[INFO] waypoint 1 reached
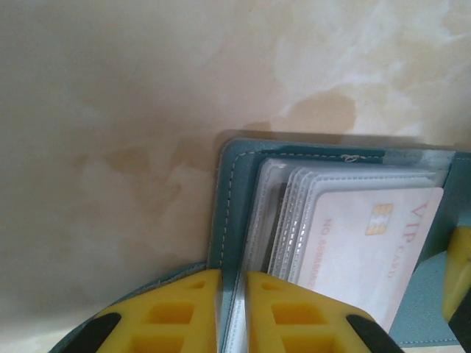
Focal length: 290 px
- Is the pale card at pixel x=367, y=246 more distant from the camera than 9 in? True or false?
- False.
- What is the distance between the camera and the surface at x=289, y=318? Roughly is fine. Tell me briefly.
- Estimated at 3 in.
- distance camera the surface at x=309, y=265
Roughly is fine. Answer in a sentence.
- The surface at x=309, y=265 sits about 4 in away.
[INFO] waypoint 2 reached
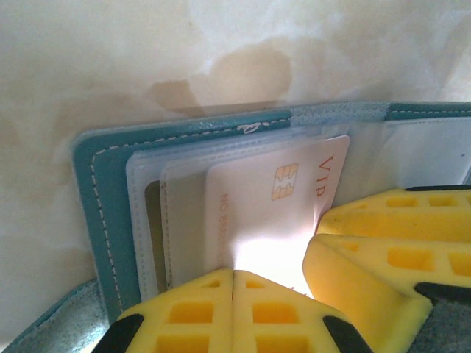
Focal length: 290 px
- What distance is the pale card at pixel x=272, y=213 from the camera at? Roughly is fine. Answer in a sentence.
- Its depth is about 4 in.
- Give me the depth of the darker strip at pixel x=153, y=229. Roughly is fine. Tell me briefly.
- 3 in.
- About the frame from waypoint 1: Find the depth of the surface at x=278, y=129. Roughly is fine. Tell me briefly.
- 3 in, roughly.
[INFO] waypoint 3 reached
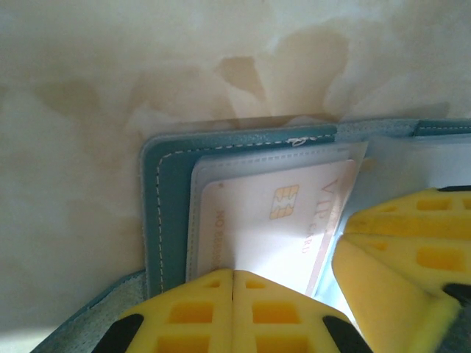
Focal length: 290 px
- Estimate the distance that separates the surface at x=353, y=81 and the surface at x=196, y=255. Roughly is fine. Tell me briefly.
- Looks like 3 in.
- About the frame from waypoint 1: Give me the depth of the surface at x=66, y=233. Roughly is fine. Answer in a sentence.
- I'd estimate 3 in.
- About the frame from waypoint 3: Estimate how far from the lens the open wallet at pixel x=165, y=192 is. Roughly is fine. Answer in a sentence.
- The open wallet at pixel x=165, y=192 sits about 3 in away.
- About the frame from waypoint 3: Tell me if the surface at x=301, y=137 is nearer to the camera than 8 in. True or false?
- True.
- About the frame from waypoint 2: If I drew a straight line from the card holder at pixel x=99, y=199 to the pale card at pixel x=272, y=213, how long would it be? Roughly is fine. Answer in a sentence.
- It comes to 2 in.
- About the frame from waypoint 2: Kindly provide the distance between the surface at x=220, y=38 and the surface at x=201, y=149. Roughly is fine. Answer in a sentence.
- It comes to 1 in.
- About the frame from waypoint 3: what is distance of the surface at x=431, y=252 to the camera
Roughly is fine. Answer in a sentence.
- The depth is 3 in.
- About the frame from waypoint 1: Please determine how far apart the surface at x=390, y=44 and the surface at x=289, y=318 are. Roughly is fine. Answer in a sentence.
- My estimate is 3 in.
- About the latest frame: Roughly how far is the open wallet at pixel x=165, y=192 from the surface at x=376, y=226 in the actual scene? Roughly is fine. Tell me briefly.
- 3 in
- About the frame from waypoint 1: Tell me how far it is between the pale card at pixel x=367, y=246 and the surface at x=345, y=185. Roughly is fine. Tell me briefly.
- Roughly 1 in in a straight line.
